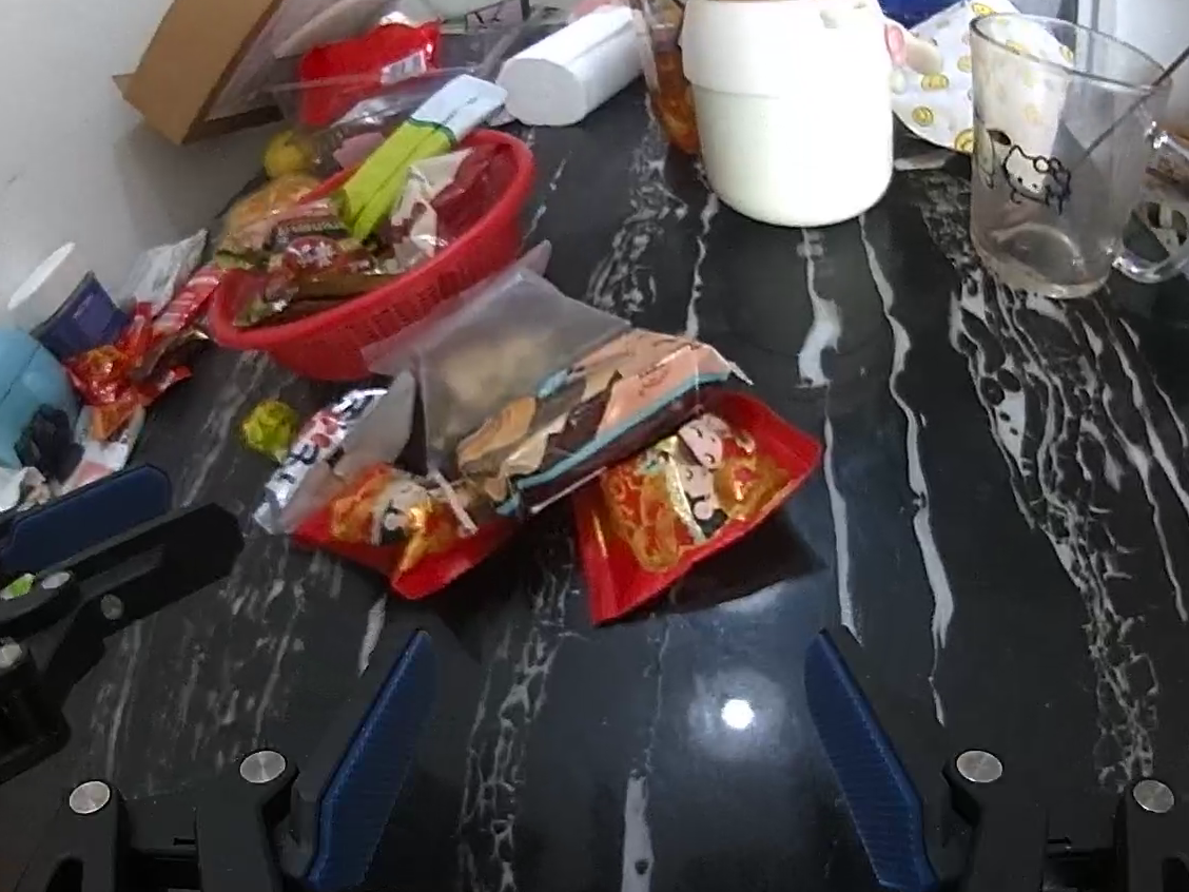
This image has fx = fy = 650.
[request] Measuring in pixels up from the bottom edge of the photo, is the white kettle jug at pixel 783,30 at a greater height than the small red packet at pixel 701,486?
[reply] yes
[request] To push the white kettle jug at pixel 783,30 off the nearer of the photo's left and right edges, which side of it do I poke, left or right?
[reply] left
